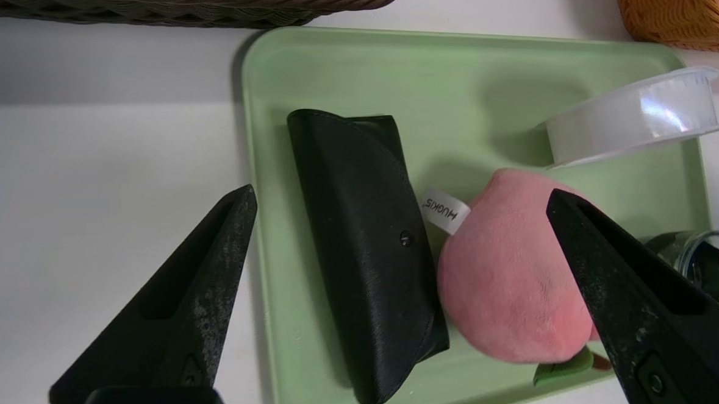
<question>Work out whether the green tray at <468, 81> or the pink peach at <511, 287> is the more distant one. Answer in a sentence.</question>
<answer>Between the green tray at <468, 81> and the pink peach at <511, 287>, the one lying at greater depth is the green tray.</answer>
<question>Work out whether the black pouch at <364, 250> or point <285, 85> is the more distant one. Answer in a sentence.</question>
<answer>Between the black pouch at <364, 250> and point <285, 85>, the one lying at greater depth is point <285, 85>.</answer>
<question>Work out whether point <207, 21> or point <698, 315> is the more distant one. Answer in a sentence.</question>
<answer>Between point <207, 21> and point <698, 315>, the one lying at greater depth is point <207, 21>.</answer>
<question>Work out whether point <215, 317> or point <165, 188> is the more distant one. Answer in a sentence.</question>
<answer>Between point <215, 317> and point <165, 188>, the one lying at greater depth is point <165, 188>.</answer>
